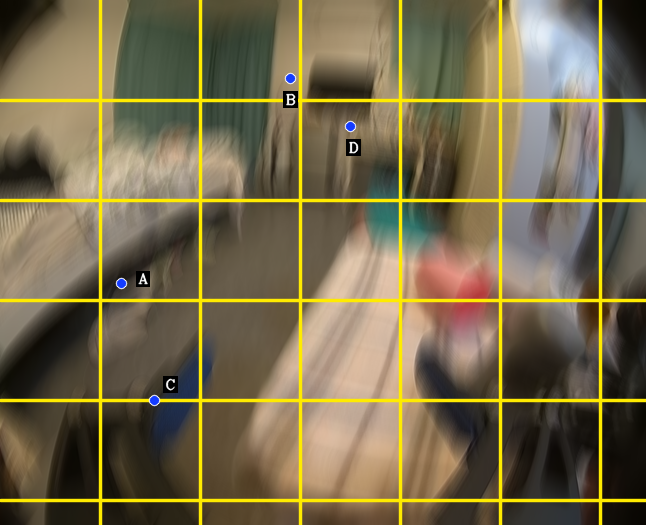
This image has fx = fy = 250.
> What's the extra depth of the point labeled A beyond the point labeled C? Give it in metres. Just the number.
0.97
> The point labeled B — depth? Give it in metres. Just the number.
2.31
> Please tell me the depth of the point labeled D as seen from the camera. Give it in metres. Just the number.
2.39
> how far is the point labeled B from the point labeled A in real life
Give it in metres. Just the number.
2.85
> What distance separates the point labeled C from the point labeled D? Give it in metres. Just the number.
2.93
